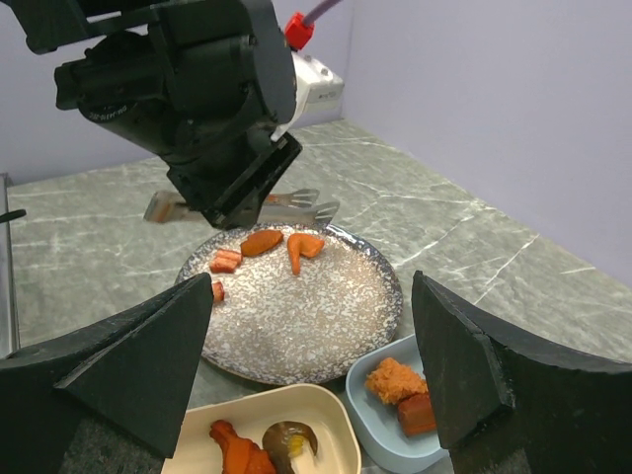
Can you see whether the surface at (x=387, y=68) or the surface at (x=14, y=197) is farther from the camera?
The surface at (x=387, y=68), by depth.
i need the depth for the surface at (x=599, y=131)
It's roughly 52.6 cm from the lens.
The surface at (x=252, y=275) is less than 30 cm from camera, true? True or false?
False
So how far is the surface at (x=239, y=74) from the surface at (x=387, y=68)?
~70.6 cm
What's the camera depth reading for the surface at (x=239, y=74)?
About 19.1 cm.
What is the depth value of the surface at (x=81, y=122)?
That's 67.9 cm.
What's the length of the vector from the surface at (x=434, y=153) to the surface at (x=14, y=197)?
approx 74.1 cm
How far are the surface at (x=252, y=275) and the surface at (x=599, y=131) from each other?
50.8 cm
